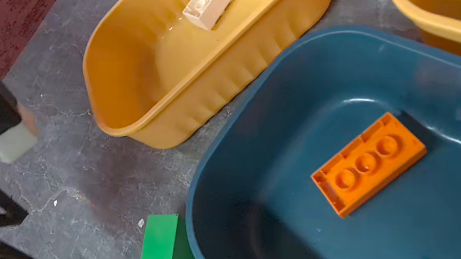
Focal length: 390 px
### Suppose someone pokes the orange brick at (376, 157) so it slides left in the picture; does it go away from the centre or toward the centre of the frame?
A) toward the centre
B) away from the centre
A

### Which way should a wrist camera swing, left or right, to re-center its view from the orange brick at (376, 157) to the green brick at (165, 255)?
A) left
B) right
A

